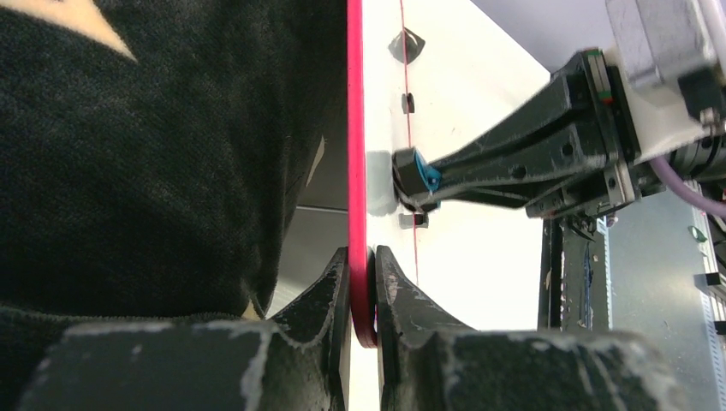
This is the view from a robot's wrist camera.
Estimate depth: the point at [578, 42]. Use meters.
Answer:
About 0.772 m
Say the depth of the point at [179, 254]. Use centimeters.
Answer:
About 15.3 cm
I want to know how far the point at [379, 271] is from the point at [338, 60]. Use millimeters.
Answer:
About 179 mm
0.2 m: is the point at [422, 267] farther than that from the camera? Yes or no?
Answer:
Yes
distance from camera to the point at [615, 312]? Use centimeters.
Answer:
About 61.3 cm
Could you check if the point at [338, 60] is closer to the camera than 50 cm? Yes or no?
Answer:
Yes
